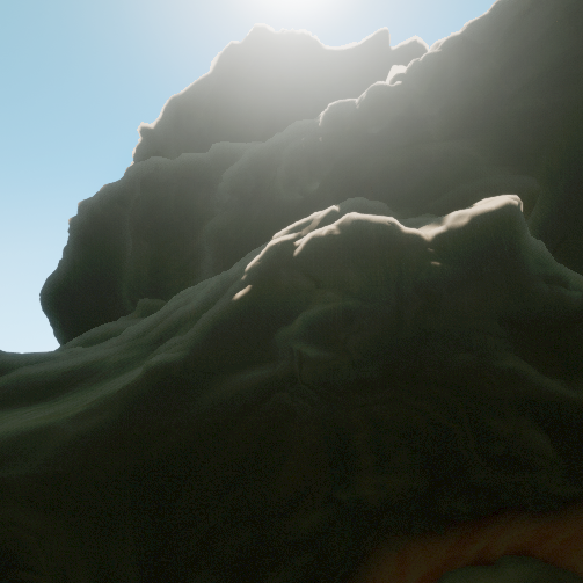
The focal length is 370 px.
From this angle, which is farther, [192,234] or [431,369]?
[192,234]

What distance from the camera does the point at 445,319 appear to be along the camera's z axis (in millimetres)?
7998

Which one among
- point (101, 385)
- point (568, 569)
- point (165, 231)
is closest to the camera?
point (568, 569)

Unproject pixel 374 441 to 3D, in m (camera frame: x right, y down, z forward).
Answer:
(2.11, 3.71, 9.13)

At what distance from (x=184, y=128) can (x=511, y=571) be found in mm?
50641

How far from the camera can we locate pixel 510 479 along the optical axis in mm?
8537

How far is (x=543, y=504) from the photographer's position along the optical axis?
8336mm

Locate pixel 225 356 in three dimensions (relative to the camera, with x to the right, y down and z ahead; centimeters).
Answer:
(-179, 180, 1054)

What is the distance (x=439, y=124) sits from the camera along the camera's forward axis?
1944cm

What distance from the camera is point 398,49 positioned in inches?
1867

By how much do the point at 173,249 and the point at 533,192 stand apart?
22352mm

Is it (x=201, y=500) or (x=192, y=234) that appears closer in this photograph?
(x=201, y=500)

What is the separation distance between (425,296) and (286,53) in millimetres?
49247

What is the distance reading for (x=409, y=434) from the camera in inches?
369

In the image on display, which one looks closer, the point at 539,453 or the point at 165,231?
the point at 539,453

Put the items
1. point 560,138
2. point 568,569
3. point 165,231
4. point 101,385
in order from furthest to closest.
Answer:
point 165,231
point 560,138
point 101,385
point 568,569

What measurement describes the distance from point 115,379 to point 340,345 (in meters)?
6.71

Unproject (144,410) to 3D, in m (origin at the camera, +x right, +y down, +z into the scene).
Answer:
(-3.40, 2.79, 9.05)

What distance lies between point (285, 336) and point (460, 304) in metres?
4.38

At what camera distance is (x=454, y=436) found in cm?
884

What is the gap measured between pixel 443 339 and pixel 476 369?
92 centimetres

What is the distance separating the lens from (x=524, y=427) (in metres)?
7.67

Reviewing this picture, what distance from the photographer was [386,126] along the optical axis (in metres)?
19.3
